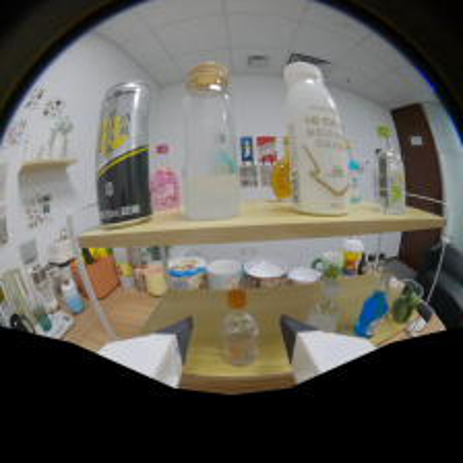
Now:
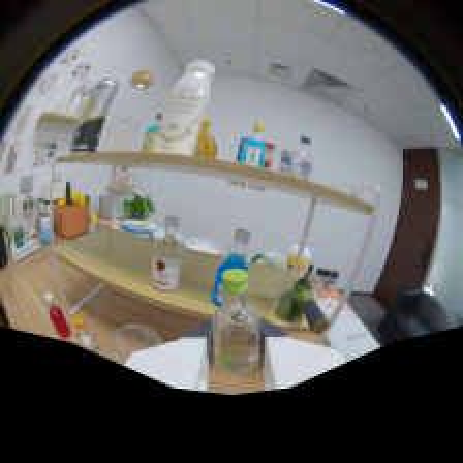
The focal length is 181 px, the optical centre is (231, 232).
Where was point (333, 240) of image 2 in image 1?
hidden
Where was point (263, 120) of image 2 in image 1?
[256, 115]
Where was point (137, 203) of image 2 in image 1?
hidden
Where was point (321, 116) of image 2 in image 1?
hidden
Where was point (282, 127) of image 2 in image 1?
[276, 117]
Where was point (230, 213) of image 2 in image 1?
hidden
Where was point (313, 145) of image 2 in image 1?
hidden
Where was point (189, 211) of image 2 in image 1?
hidden
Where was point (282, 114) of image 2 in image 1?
[272, 105]
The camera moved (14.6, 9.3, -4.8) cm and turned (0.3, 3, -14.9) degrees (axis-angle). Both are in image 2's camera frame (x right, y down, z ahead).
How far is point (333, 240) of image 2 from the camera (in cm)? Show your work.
Match in image 1: hidden, so can't triangulate
Estimated depth ≈ 203.4 cm
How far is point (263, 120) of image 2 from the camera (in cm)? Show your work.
Match in image 1: (256, 115)
Lens distortion: too large to triangulate
Estimated depth ≈ 176.3 cm
